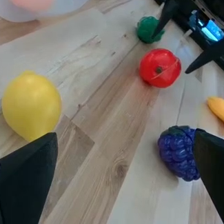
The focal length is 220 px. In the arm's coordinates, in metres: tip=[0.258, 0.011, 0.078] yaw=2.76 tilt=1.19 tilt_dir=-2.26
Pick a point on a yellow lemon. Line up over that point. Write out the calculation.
Yellow lemon: pixel (32, 105)
Going straight down, the gripper lands at: (43, 194)
Gap right in the picture ≈ -0.034 m
Gap up in the picture ≈ 0.042 m
Picture right, in the arm's axes = (cos(yaw), sin(yaw)) = (cos(2.76), sin(2.76)) = (-0.928, 0.372)
Picture up, in the arm's axes = (-sin(yaw), cos(yaw)) = (-0.372, -0.928)
Move = gap right × picture right + gap up × picture up = -0.034 × (-0.928, 0.372) + 0.042 × (-0.372, -0.928) = (0.016, -0.052) m
New position = tip + move = (0.258, 0.011) + (0.016, -0.052) = (0.274, -0.041) m
Length of the move = √(0.016² + (-0.052)²) = 0.054 m
Lined up to begin with (within 0.02 m)? 0.054 ≥ 0.02, so no
